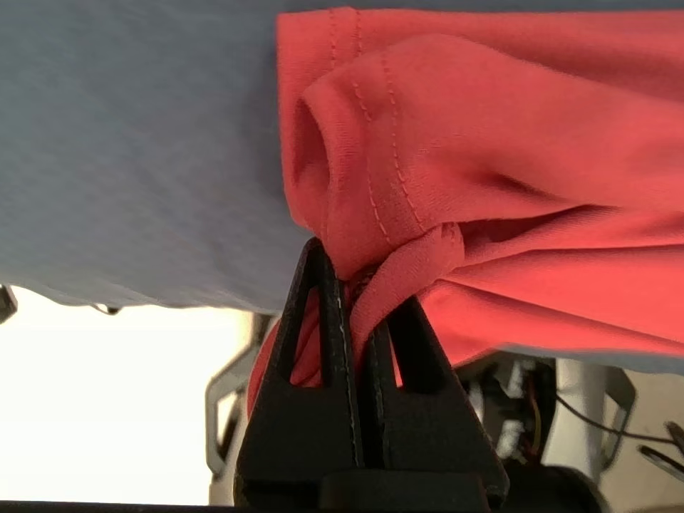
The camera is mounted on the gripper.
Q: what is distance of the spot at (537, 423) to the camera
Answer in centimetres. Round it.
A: approx. 65 centimetres
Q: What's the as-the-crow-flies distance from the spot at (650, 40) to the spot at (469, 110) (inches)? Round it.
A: approx. 2 inches
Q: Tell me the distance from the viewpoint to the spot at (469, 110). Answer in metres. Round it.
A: approx. 0.12 metres
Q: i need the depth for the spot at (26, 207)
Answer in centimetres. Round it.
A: approx. 16 centimetres
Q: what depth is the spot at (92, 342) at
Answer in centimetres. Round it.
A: approx. 77 centimetres
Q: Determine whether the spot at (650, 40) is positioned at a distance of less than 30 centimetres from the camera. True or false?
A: true
